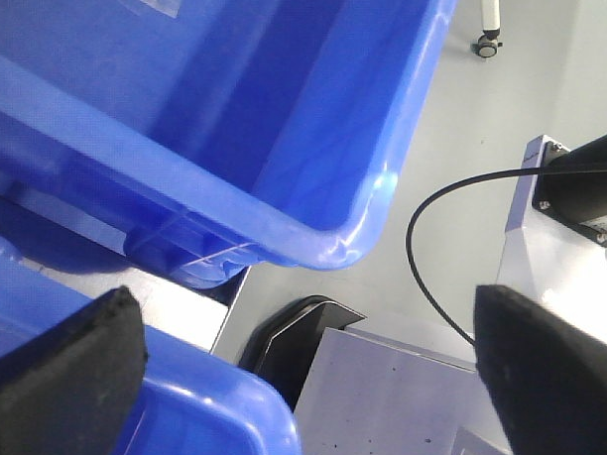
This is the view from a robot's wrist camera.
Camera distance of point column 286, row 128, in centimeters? 36.0 cm or so.
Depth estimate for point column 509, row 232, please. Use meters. Its depth is about 0.478 m.
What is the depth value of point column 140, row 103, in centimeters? It's about 32.1 cm away.
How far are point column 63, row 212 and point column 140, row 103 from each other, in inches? They're about 3.5 in apart.
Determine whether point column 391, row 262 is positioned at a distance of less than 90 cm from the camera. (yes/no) no
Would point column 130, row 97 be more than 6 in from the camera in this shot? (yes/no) yes
